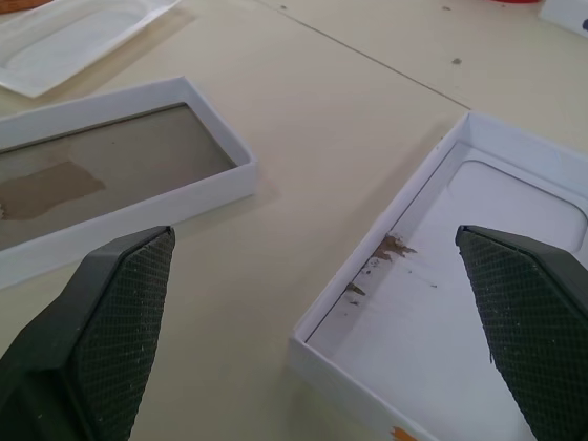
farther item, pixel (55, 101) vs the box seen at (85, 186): Pixel (55, 101).
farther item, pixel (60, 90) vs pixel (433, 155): Pixel (60, 90).
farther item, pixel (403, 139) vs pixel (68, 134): Pixel (403, 139).
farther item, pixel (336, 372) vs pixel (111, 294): Pixel (336, 372).
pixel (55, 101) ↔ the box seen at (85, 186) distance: 9cm.
